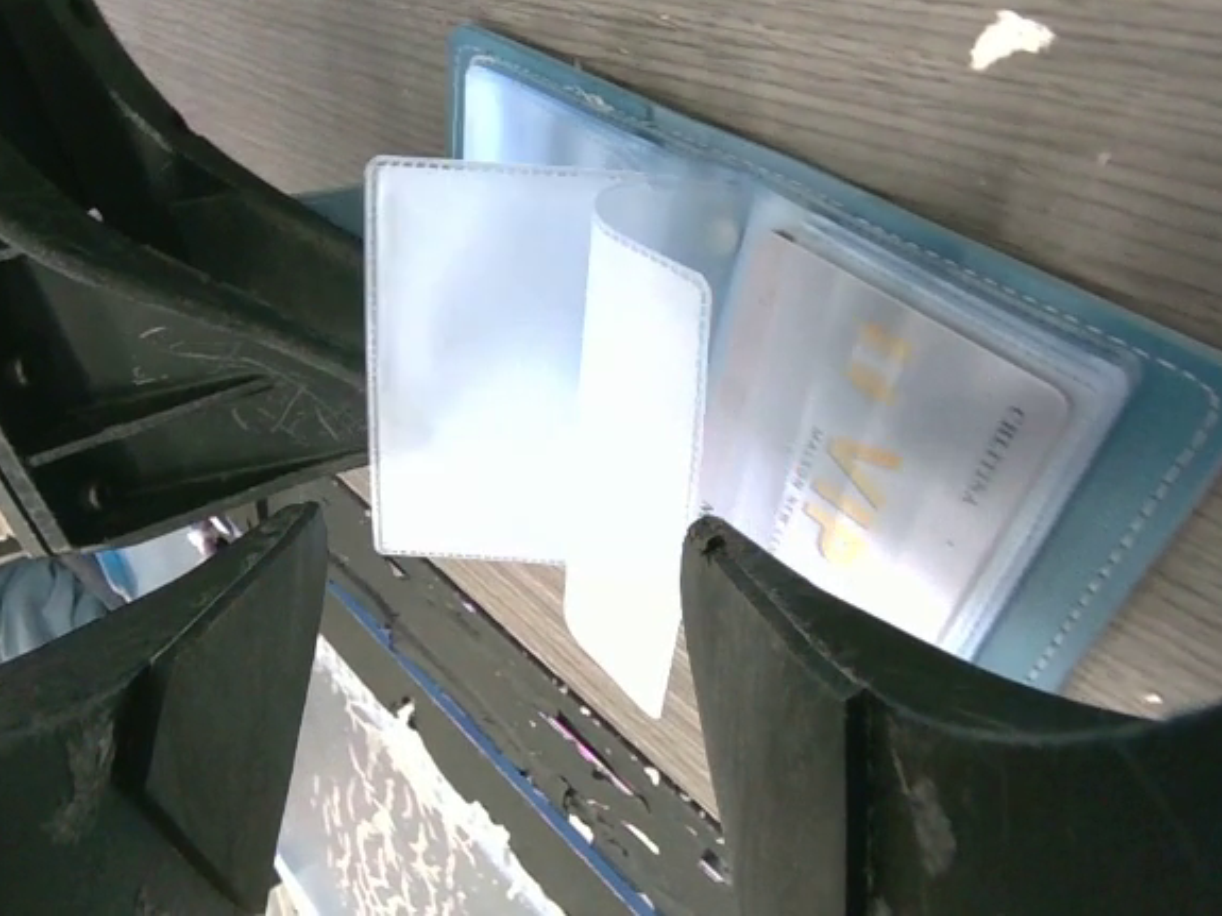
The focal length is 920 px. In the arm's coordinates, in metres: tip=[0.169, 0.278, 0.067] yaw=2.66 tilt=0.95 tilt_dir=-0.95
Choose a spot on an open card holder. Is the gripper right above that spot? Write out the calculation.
Open card holder: pixel (1169, 438)
Where the gripper would land: (541, 509)
Gap right in the image ~ 0.070 m
Gap up in the image ~ 0.028 m
Image right, in the arm's axes = (cos(yaw), sin(yaw)) = (cos(2.66), sin(2.66)) = (-0.886, 0.463)
Image up, in the arm's axes = (-sin(yaw), cos(yaw)) = (-0.463, -0.886)
Move = gap right * image right + gap up * image up = 0.070 * (-0.886, 0.463) + 0.028 * (-0.463, -0.886) = (-0.075, 0.008) m
Goal = tip + move = (0.169, 0.278) + (-0.075, 0.008) = (0.094, 0.286) m
Length of the move = sqrt((-0.075)**2 + 0.008**2) = 0.075 m
Lined up (within 0.02 m)? 0.075 >= 0.02, so no
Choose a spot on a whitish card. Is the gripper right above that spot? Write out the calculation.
Whitish card: pixel (883, 460)
Where the gripper would land: (541, 509)
Gap right in the image ~ 0.036 m
Gap up in the image ~ 0.010 m
Image right, in the arm's axes = (cos(yaw), sin(yaw)) = (cos(2.66), sin(2.66)) = (-0.886, 0.463)
Image up, in the arm's axes = (-sin(yaw), cos(yaw)) = (-0.463, -0.886)
Move = gap right * image right + gap up * image up = 0.036 * (-0.886, 0.463) + 0.010 * (-0.463, -0.886) = (-0.037, 0.008) m
Goal = tip + move = (0.169, 0.278) + (-0.037, 0.008) = (0.132, 0.286) m
Length of the move = sqrt((-0.037)**2 + 0.008**2) = 0.038 m
Lined up (within 0.02 m)? 0.038 >= 0.02, so no
